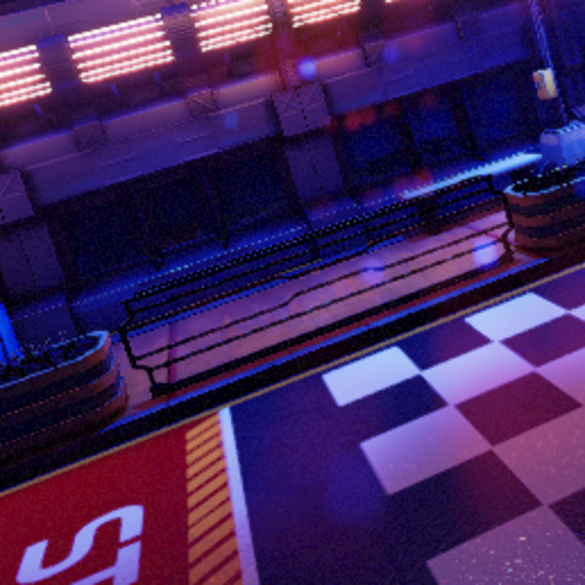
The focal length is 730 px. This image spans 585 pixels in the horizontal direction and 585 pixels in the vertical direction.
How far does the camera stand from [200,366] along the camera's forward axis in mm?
9806

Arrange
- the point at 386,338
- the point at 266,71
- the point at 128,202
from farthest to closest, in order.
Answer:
the point at 128,202 > the point at 266,71 > the point at 386,338

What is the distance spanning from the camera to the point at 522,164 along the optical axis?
11879 mm

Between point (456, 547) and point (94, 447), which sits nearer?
point (456, 547)

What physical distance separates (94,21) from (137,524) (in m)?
7.98

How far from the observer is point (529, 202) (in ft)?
30.3

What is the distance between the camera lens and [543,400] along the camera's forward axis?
6.54 metres

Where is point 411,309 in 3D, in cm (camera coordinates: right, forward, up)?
(151, 918, -16)

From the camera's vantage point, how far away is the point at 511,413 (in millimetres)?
6519

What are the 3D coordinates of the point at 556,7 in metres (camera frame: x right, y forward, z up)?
(4.95, 12.41, 5.31)

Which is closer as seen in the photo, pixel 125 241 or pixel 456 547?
pixel 456 547

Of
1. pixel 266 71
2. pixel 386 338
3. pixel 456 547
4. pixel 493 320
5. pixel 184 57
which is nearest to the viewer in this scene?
pixel 456 547

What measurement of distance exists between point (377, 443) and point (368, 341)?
232 cm

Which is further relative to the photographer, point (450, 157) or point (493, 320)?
point (450, 157)

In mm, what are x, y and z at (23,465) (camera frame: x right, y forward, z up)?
(-2822, 8787, -1742)

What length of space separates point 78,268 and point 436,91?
714cm

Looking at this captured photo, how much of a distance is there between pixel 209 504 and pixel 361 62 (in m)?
8.14

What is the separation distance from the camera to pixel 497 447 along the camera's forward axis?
6125 millimetres

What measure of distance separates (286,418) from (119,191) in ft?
20.9

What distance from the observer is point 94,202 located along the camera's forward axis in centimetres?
1277

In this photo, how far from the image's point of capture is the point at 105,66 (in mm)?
11031

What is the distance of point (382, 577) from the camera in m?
5.26

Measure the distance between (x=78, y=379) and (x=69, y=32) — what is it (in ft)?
19.4
